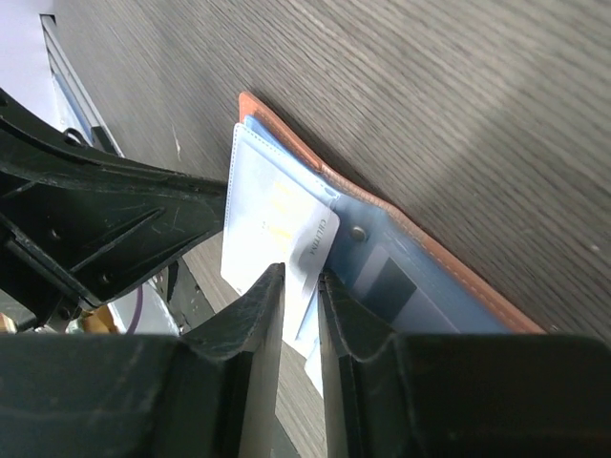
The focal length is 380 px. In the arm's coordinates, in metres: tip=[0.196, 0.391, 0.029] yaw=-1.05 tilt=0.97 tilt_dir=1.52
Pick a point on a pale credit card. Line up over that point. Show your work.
Pale credit card: at (315, 243)
Spot straight below the gripper: (303, 272)
Offset right in the picture ≈ 0.007 m
Offset up in the picture ≈ 0.016 m
Picture right, in the arm's axes = (cos(yaw), sin(yaw)) = (cos(-1.05), sin(-1.05)) = (0.498, -0.867)
Picture up, in the arm's axes = (-sin(yaw), cos(yaw)) = (0.867, 0.498)
Move = offset right · picture right + offset up · picture up = 0.007 · (0.498, -0.867) + 0.016 · (0.867, 0.498) = (0.017, 0.002) m
Target = tip + move = (0.196, 0.391) + (0.017, 0.002) = (0.213, 0.393) m
Length of the move = √(0.017² + 0.002²) = 0.017 m
Lined up already (within 0.02 m)? 0.017 < 0.02, so yes
